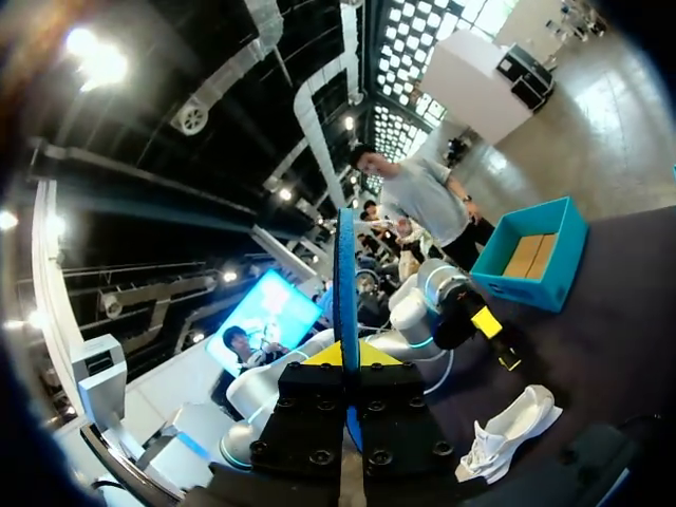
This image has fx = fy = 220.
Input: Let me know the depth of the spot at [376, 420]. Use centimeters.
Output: Around 6.2 cm.
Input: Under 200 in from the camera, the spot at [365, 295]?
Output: yes
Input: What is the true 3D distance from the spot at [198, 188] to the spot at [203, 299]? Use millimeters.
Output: Approximately 3174 mm.
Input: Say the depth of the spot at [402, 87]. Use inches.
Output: It's 198.5 in away.
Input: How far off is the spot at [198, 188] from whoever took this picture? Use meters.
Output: Somewhere near 3.595 m.
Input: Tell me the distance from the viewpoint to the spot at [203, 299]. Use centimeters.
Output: It's roughly 514.9 cm from the lens.
